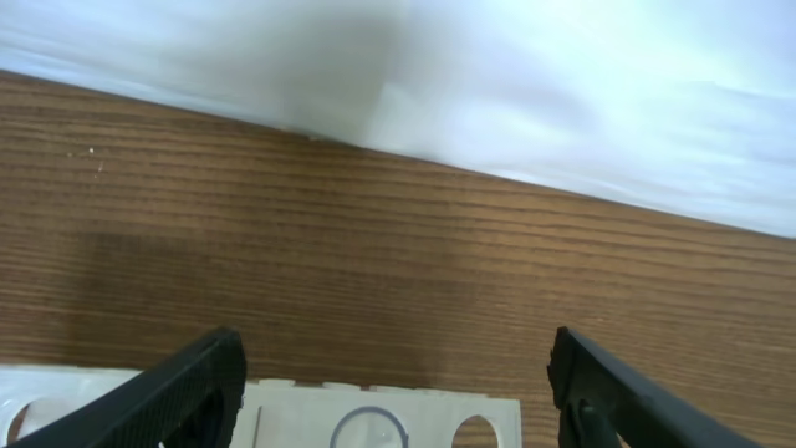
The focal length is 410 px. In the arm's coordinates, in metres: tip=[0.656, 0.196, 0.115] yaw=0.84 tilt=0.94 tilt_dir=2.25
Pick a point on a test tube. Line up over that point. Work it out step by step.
Test tube: at (368, 429)
Where the gripper would land: (346, 383)
Gap right in the image ≈ -0.001 m
Gap up in the image ≈ -0.018 m
Image right, in the arm's axes = (cos(yaw), sin(yaw)) = (cos(0.84), sin(0.84)) = (0.667, 0.745)
Image up, in the arm's axes = (-sin(yaw), cos(yaw)) = (-0.745, 0.667)
Move = gap right * image right + gap up * image up = -0.001 * (0.667, 0.745) + (-0.018) * (-0.745, 0.667) = (0.013, -0.013) m
Target = tip + move = (0.656, 0.196) + (0.013, -0.013) = (0.669, 0.183) m
Length of the move = sqrt(0.013^2 + (-0.013)^2) = 0.018 m
Already lined up (within 0.02 m)? 0.018 < 0.02, so yes
